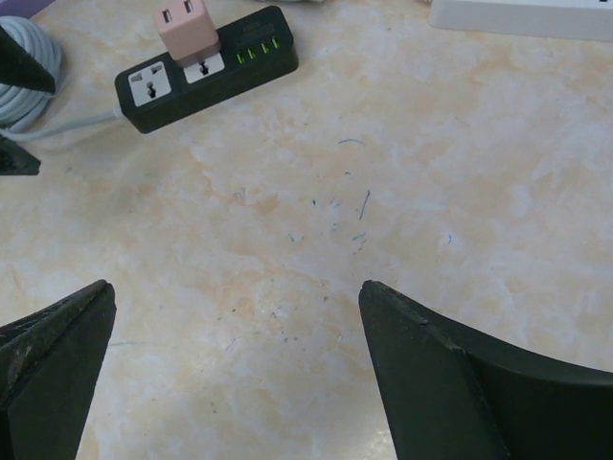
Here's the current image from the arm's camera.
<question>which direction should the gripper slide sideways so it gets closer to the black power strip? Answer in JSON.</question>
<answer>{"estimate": "left"}</answer>
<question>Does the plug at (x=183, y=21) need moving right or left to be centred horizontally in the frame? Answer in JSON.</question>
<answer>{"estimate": "right"}</answer>
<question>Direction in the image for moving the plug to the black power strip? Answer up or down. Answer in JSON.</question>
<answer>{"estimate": "down"}</answer>
